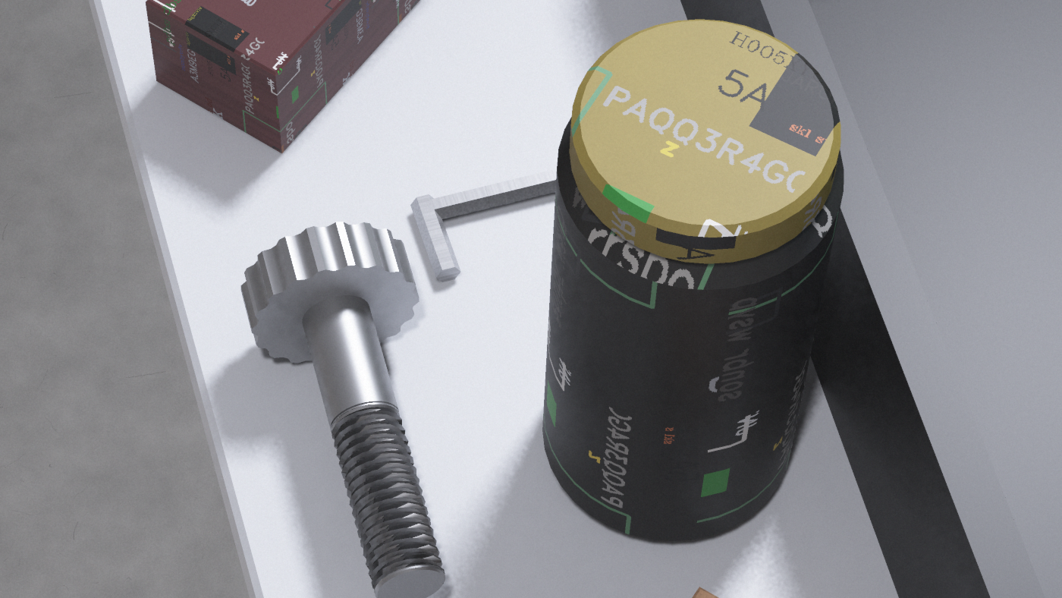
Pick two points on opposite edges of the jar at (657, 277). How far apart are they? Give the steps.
Actual size ≈ 6.8 cm
Endpoints: (551, 272), (823, 287)
Apparent size = √((823 − 551)² + (287 − 272)²) = 272 px
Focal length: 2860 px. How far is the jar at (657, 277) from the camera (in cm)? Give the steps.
Distance from the camera = focal length × actual size ÷ apparent size = 2860 × 6.8 ÷ 272 = 71.5 cm
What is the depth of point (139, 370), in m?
1.583
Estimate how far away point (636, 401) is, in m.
0.728
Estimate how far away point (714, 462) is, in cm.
75.1
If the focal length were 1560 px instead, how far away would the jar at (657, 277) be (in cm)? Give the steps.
Distance from the camera = focal length × actual size ÷ apparent size = 1560 × 6.8 ÷ 272 = 39.0 cm
